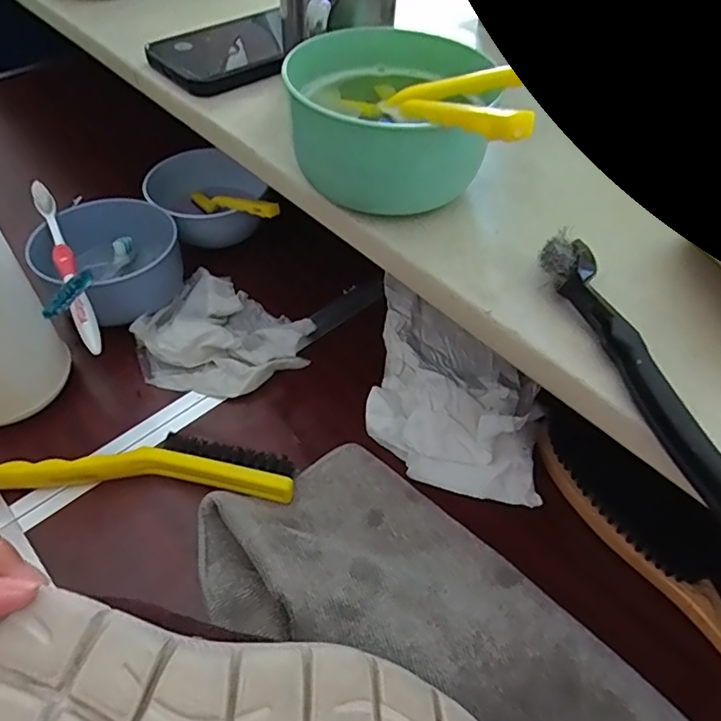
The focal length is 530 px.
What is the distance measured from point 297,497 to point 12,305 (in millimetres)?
207

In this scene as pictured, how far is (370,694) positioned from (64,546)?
22.3 centimetres

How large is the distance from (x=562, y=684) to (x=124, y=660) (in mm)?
213

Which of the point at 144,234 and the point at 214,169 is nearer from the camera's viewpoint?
the point at 144,234

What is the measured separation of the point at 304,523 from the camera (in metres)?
0.331

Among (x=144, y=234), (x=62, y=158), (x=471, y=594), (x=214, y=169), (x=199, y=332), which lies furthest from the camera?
(x=62, y=158)

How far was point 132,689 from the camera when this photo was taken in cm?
19.0

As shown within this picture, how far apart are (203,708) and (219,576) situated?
11.9cm

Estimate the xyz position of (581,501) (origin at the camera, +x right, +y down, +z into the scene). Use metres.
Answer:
(0.144, 0.092, 0.347)

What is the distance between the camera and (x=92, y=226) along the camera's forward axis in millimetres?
456

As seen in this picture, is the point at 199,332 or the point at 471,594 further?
the point at 199,332

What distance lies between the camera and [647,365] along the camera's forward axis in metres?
0.213

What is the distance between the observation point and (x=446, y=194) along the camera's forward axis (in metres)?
0.280

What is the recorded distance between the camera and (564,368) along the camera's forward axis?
0.229 meters

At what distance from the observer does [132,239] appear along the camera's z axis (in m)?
0.476

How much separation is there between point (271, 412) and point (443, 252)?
184mm

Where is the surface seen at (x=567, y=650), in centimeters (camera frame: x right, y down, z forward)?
(10.9, 15.4, 28.1)

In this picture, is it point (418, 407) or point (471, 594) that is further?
point (418, 407)

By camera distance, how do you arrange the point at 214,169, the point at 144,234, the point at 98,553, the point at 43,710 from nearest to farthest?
the point at 43,710, the point at 98,553, the point at 144,234, the point at 214,169

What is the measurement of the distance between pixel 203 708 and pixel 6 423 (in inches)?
10.40

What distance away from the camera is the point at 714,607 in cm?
30.3

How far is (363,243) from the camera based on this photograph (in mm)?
282

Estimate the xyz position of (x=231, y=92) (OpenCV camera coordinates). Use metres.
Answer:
(-0.088, -0.183, 0.364)
